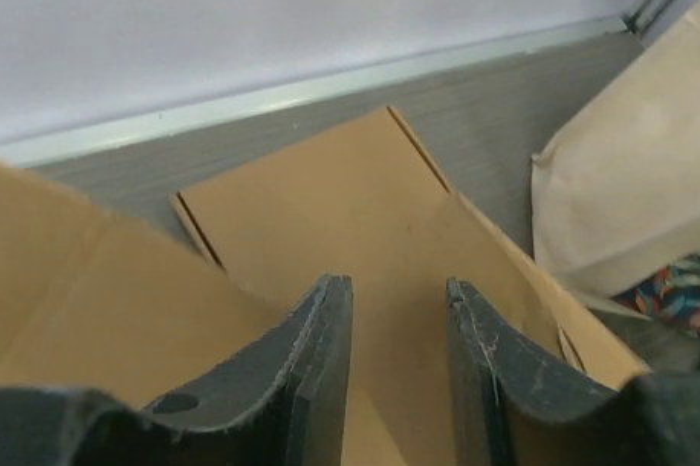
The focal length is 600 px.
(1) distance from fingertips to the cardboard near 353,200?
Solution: Around 33.4 cm.
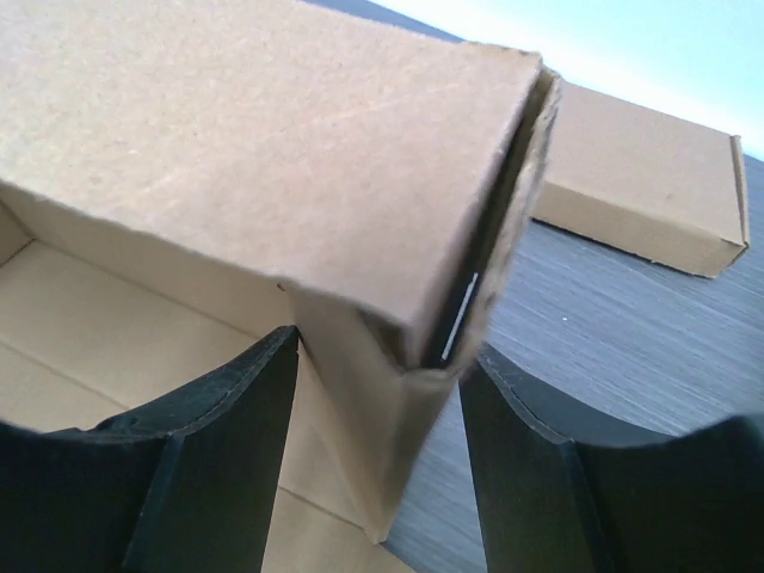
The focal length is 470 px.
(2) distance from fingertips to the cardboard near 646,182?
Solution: Around 26.9 cm.
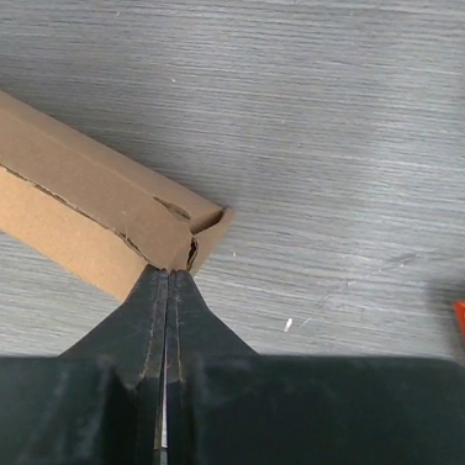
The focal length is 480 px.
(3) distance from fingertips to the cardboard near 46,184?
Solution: Around 5.1 cm.
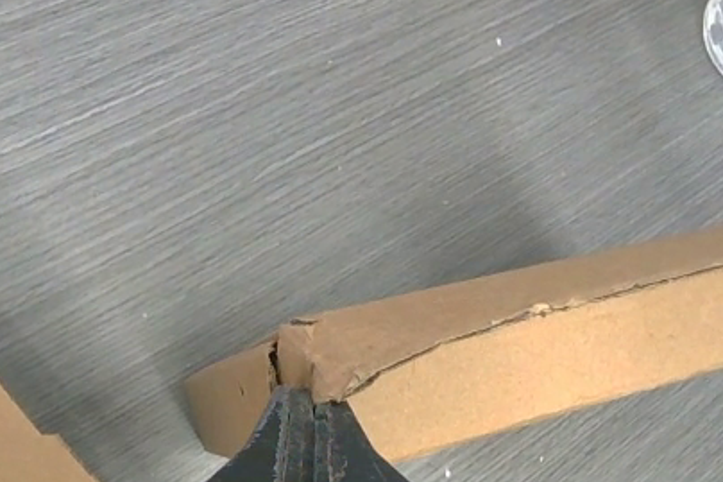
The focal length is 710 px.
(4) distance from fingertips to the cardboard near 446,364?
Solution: Around 3.4 cm.
